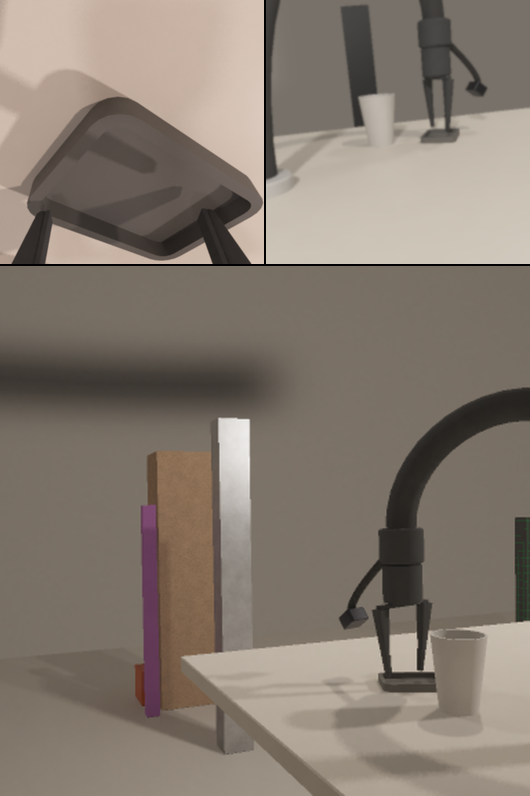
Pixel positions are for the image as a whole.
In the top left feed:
how far forward must the claw go to be level with the tray at <139, 183>
Answer: 15 millimetres
Is the closest approach of the TCP's axis to the tray at <139, 183> within 20 millimetres?
A. Yes
B. No
Answer: A
